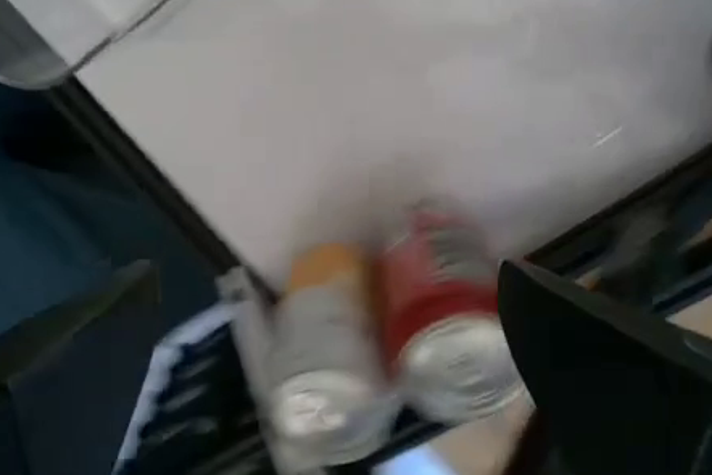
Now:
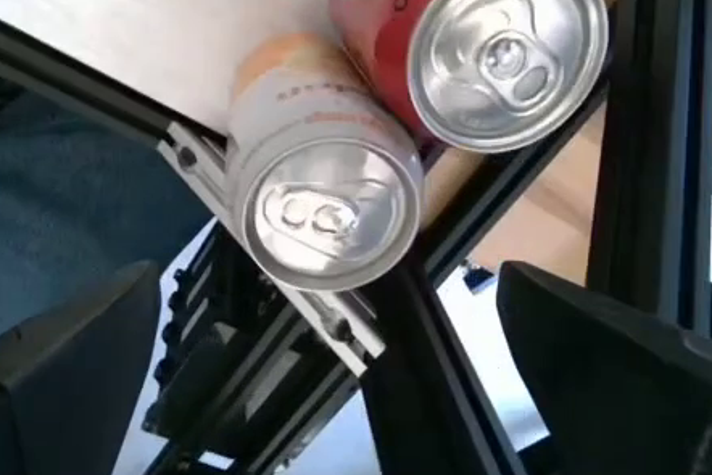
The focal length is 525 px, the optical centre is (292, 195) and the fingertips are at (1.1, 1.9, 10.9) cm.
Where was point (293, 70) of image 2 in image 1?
[337, 294]
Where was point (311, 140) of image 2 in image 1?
[333, 365]
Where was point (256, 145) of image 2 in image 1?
[297, 353]
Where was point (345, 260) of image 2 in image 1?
[328, 444]
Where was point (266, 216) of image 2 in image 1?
[287, 398]
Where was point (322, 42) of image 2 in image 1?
[366, 263]
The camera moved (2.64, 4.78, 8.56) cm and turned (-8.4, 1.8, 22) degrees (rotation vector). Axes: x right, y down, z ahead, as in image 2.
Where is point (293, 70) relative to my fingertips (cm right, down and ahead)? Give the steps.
Match in image 1: (337, 294)
Lens distortion: small
Corrected for the turn = (337, 294) rotated by (8.4, -1.8, -22) degrees = (339, 197)
Parallax in y = 197 - 70 = 127 px
Pixels from centre = 197 - 195 = 2 px
Depth = (focal length * move down - pixels from centre * move ahead) / parallax = (525 * 4.78 - 2 * 8.56) / 127 = (2509.5 - 17.12) / 127 = 2492.38 / 127 = 19.6 cm
Right of the camera = (x - centre x) * depth / focal length = (293 - 292) * 19.6 / 525 = 0.0 cm
Down from the camera = (y - centre y) * depth / focal length = (70 - 195) * 19.6 / 525 = -4.7 cm
Offset = (right, down, depth) - fingertips = (0.0, -4.7, 19.6) - (1.1, 1.9, 10.9) = (-1.1, -6.6, 8.7) cm
Between the fingers? no
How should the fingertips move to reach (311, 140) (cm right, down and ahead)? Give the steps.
Match in image 1: (333, 365)
Lens distortion: small
Corrected for the turn = (333, 365) rotated by (8.4, -1.8, -22) degrees = (360, 261)
Parallax in y = 261 - 140 = 121 px
Pixels from centre = 261 - 195 = 66 px
Depth = (focal length * move down - pixels from centre * move ahead) / parallax = (525 * 4.78 - 66 * 8.56) / 121 = (2509.5 - 564.96) / 121 = 1944.54 / 121 = 16.1 cm
Right of the camera = (x - centre x) * depth / focal length = (311 - 292) * 16.1 / 525 = 0.6 cm
Down from the camera = (y - centre y) * depth / focal length = (140 - 195) * 16.1 / 525 = -1.7 cm
Offset = (right, down, depth) - fingertips = (0.6, -1.7, 16.1) - (1.1, 1.9, 10.9) = (-0.5, -3.6, 5.2) cm
Between the fingers? no
